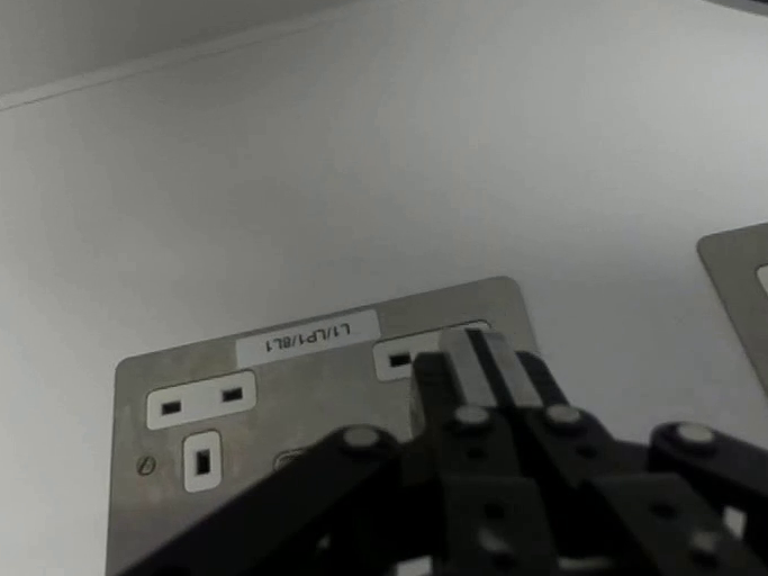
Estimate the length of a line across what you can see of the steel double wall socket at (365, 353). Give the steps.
Real size ≈ 15.0 cm
Edge pixels: (110, 471), (517, 283)
Size in pixels = √((517 − 110)² + (471 − 283)²) = 448 px
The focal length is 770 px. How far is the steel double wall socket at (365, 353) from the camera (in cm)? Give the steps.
Depth = focal length × real size / size in pixels = 770 × 15.0 / 448 = 25.8 cm
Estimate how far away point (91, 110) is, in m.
0.363
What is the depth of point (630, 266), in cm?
25.5
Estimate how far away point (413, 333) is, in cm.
25.9
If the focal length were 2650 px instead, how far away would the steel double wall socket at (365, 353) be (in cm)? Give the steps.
Depth = focal length × real size / size in pixels = 2650 × 15.0 / 448 = 88.7 cm
